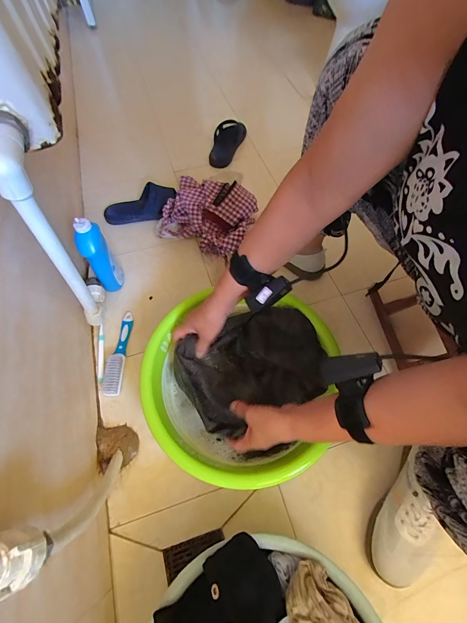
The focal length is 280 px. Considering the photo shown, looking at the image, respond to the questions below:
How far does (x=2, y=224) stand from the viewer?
0.42 meters

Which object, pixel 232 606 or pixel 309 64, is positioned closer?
pixel 232 606

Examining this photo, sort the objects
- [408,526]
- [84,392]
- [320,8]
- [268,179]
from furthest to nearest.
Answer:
[320,8]
[268,179]
[84,392]
[408,526]

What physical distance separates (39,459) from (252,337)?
362mm

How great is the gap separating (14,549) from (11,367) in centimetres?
21.2

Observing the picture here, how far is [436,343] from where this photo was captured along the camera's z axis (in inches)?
24.95

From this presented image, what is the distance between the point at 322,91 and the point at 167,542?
0.72 meters

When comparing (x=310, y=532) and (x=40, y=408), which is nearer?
(x=40, y=408)

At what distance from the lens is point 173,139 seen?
1520 millimetres

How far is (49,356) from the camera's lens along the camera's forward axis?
452 mm

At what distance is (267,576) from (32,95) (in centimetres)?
65.3

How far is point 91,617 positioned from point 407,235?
2.027 ft

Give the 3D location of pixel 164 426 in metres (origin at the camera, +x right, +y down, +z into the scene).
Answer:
(-0.112, 0.186, 0.453)

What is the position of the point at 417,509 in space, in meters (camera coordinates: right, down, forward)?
(0.281, 0.301, 0.428)

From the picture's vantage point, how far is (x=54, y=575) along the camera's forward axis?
0.34m

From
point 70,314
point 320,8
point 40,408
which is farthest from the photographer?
point 320,8

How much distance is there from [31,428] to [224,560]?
0.30 meters

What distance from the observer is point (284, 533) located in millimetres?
464

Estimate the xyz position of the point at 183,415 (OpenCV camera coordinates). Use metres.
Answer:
(-0.092, 0.193, 0.521)

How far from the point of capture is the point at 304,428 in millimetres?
361

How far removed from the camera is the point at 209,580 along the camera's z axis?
341 mm

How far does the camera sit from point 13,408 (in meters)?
0.34

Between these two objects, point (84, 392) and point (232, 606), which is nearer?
point (232, 606)
